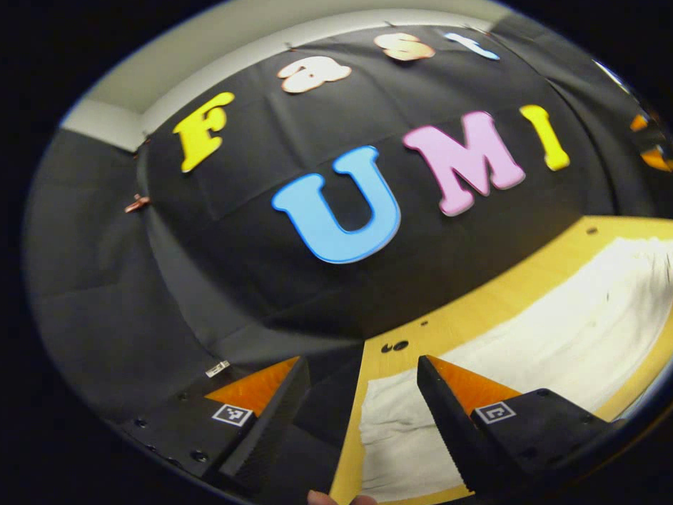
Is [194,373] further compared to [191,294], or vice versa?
[191,294]

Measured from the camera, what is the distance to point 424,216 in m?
0.62

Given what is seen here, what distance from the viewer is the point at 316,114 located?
0.56 m

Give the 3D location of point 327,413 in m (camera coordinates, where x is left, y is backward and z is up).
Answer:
(0.050, -0.577, -0.601)

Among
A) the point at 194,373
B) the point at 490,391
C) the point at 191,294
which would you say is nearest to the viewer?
the point at 490,391

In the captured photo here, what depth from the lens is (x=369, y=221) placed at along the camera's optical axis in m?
0.62

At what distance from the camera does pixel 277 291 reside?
27.54 inches

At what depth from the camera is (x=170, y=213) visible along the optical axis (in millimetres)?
673

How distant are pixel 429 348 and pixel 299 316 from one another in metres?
0.43

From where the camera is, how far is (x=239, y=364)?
0.66 meters

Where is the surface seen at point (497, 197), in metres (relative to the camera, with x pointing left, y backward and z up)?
(-0.516, -0.587, 0.209)

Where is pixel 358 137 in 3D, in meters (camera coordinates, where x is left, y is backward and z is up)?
(-0.054, -0.571, 0.370)

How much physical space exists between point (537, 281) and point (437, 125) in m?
0.65

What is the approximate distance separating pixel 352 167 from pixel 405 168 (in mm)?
152

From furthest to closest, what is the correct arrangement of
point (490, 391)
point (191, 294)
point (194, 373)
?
point (191, 294), point (194, 373), point (490, 391)

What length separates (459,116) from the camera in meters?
0.53

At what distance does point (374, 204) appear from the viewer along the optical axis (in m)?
0.61

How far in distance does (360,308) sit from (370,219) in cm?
32.5

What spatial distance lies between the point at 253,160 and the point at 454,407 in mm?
739

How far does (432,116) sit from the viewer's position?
536 mm

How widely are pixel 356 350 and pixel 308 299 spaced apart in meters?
0.31

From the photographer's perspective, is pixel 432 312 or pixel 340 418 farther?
pixel 432 312
